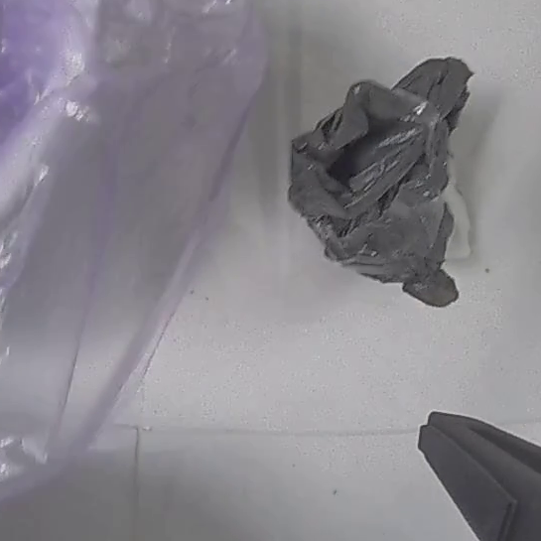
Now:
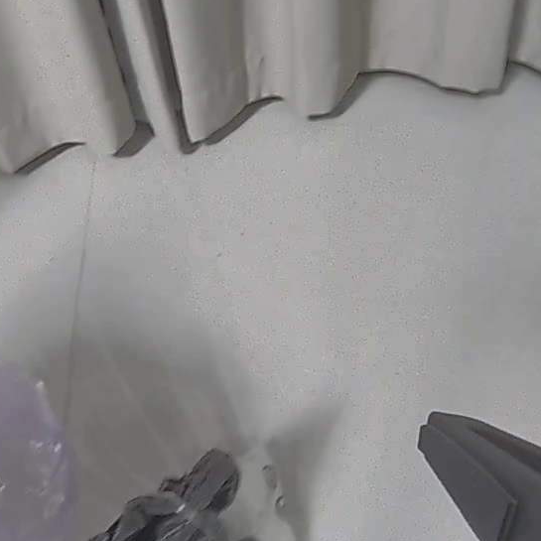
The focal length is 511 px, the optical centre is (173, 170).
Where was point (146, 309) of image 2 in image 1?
out of view
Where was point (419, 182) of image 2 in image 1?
out of view
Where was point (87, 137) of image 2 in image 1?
out of view
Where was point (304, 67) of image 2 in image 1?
out of view
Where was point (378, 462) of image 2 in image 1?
out of view
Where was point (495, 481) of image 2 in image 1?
on the gripper
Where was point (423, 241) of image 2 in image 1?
out of view
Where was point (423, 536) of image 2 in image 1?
out of view
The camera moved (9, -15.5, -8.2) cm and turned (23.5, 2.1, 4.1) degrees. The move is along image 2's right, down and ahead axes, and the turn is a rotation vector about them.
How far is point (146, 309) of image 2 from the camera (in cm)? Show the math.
Same point in image 1: out of view, so can't triangulate
Estimated depth ≈ 59.2 cm
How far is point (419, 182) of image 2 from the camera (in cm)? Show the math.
Same point in image 1: out of view, so can't triangulate
Estimated depth ≈ 65.6 cm
